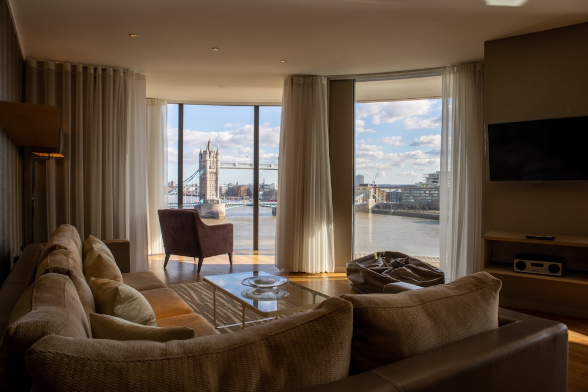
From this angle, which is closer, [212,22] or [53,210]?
[212,22]

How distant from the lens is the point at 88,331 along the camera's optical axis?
1227 mm

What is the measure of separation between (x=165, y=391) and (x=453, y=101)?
185 inches

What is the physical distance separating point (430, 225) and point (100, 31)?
4.29 meters

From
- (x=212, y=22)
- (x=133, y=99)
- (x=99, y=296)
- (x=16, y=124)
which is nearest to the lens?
(x=99, y=296)

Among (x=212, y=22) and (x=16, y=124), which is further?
(x=212, y=22)

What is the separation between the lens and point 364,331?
1.07 meters

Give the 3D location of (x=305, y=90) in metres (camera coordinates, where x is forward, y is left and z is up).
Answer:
(5.32, -0.15, 1.39)

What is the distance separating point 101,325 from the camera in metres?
1.24

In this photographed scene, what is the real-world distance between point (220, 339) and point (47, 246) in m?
1.76

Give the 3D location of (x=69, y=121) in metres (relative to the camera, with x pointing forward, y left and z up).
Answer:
(4.68, 2.60, 0.86)

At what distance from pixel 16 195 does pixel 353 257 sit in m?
3.87

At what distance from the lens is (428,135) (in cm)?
532

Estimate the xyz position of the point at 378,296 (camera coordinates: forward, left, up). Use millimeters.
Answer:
(1142, -240, -284)

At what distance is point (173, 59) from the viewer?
4.52 m

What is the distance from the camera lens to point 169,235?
5.68 meters

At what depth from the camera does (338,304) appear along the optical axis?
1.02 metres

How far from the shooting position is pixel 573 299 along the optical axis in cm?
362

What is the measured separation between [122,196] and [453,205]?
3988 mm

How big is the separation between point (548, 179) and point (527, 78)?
0.98 metres

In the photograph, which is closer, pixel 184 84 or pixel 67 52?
pixel 67 52

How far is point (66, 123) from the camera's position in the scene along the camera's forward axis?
466 cm

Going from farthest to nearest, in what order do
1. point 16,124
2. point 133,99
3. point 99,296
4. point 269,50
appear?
point 133,99
point 269,50
point 16,124
point 99,296
